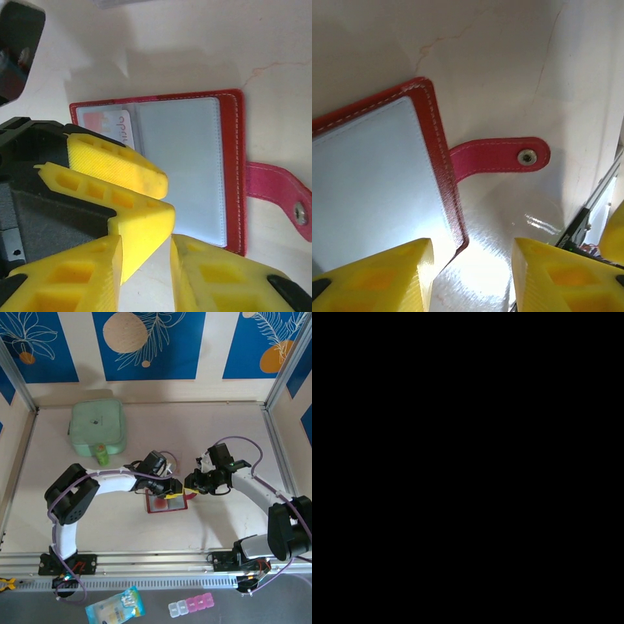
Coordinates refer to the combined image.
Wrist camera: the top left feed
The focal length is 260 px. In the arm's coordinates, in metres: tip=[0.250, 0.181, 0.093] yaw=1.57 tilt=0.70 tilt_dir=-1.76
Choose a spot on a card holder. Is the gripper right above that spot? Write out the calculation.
Card holder: pixel (190, 162)
Where the gripper would land: (231, 179)
Gap right in the picture ≈ -0.026 m
Gap up in the picture ≈ 0.004 m
Picture right, in the arm's axes = (cos(yaw), sin(yaw)) = (cos(1.57), sin(1.57)) = (0.001, 1.000)
Picture up, in the arm's axes = (-sin(yaw), cos(yaw)) = (-1.000, 0.001)
Move = gap right × picture right + gap up × picture up = -0.026 × (0.001, 1.000) + 0.004 × (-1.000, 0.001) = (-0.004, -0.026) m
Target = tip + move = (0.250, 0.181) + (-0.004, -0.026) = (0.246, 0.155) m
Length of the move = √((-0.004)² + (-0.026)²) = 0.026 m
Lined up (within 0.02 m)? 0.026 ≥ 0.02, so no
